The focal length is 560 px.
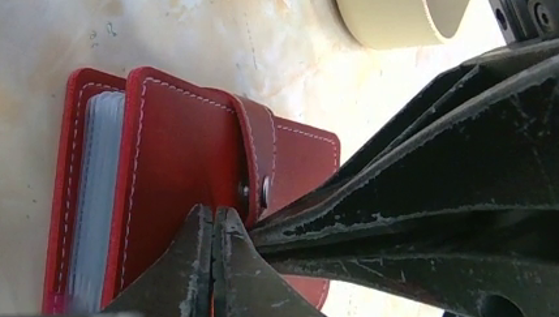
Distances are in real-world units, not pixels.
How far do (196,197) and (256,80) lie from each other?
0.081 m

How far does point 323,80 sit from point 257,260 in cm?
16.8

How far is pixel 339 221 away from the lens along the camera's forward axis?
0.130 meters

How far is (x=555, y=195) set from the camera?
0.083m

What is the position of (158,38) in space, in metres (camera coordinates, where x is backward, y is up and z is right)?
(-0.170, 0.037, -0.038)

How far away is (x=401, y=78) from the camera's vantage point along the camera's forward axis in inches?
13.62

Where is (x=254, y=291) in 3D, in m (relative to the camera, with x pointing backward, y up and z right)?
(-0.089, -0.021, -0.004)

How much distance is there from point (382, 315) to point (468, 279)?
219 mm

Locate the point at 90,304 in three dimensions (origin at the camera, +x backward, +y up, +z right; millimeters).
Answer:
(-139, -37, -48)

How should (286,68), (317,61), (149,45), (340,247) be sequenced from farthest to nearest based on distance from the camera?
(317,61)
(286,68)
(149,45)
(340,247)

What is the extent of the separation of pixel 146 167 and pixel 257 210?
0.148ft

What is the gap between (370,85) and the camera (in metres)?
0.308

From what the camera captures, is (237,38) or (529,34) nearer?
(529,34)

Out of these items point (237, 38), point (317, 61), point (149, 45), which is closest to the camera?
point (149, 45)

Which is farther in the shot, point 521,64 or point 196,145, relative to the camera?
point 196,145

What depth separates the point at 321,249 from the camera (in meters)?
0.141

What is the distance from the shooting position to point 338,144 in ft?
0.714

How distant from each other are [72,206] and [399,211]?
81mm

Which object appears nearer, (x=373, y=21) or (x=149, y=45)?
(x=149, y=45)

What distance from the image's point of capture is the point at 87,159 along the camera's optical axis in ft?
0.468

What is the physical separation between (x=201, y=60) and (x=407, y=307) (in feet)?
0.741

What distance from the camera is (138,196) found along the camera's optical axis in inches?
5.04

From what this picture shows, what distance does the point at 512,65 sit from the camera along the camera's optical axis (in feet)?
0.376
